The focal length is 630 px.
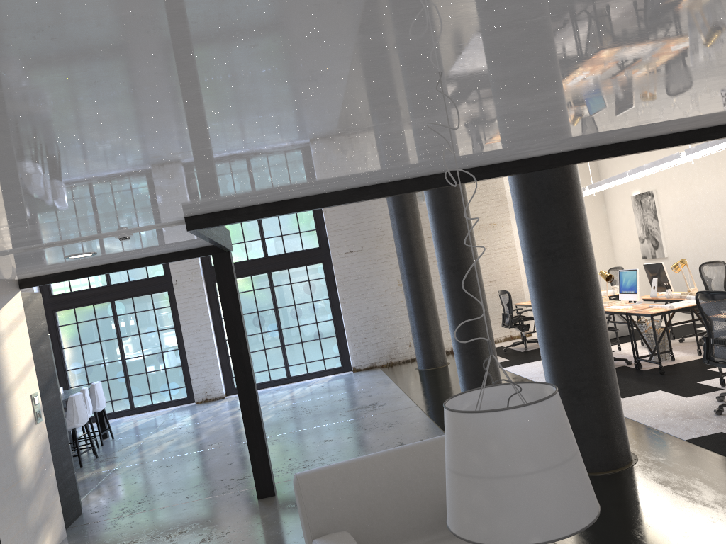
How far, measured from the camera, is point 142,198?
113 inches

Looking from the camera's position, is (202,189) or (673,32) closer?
(673,32)

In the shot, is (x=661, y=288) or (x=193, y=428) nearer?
(x=661, y=288)

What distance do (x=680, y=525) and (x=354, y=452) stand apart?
3422 mm

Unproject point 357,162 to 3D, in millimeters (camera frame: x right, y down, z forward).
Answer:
(-25, -562, 2965)

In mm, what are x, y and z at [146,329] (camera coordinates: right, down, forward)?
(-4152, 922, 12052)

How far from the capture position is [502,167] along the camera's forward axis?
3.85 metres

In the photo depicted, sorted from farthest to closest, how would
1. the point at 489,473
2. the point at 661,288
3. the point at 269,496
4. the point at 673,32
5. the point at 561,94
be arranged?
the point at 661,288, the point at 269,496, the point at 561,94, the point at 673,32, the point at 489,473

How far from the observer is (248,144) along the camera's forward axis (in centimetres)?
223

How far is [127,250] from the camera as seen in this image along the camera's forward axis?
480 centimetres

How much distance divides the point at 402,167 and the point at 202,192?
1052mm

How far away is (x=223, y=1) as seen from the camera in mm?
1145

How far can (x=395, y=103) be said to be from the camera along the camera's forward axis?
2.05 metres

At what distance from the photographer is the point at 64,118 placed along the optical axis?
1612 mm

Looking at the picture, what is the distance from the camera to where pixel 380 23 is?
1.38m

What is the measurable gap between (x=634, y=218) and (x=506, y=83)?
34.5 feet

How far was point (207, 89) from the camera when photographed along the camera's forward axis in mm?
1594

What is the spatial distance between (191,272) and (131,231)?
8.23m

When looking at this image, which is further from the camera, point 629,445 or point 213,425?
point 213,425

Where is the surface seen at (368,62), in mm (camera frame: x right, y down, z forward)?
(14, -564, 1616)

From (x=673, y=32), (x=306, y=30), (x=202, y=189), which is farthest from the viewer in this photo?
(x=202, y=189)

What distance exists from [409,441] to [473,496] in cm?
493

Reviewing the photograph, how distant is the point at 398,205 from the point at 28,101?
31.2ft
